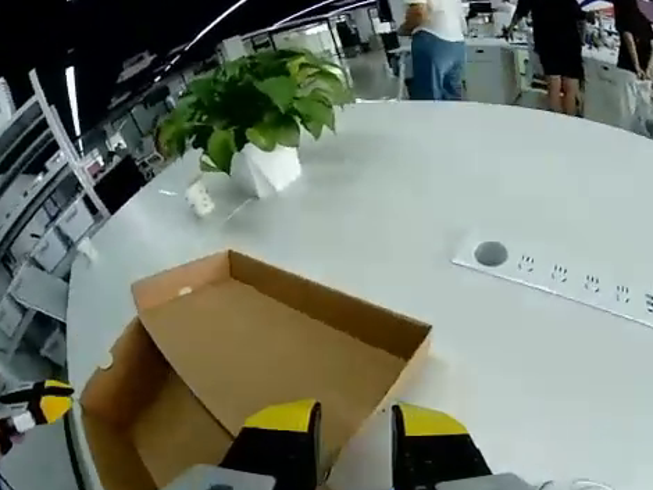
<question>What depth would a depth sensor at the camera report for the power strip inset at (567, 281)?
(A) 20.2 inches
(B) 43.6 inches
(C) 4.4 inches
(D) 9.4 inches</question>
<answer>D</answer>
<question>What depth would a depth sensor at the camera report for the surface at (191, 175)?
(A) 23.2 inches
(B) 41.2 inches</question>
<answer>B</answer>
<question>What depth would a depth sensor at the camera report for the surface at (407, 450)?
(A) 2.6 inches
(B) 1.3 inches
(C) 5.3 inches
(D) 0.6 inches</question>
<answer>A</answer>
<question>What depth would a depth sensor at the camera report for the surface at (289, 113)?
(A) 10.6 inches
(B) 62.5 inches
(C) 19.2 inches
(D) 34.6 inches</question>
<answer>C</answer>
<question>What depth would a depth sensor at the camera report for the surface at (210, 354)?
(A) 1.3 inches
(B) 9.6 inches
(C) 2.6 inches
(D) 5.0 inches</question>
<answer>B</answer>
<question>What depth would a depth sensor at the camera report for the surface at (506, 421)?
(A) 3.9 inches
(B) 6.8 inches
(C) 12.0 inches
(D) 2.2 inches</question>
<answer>B</answer>
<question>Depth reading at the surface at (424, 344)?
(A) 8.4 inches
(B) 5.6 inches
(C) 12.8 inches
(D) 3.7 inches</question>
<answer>A</answer>
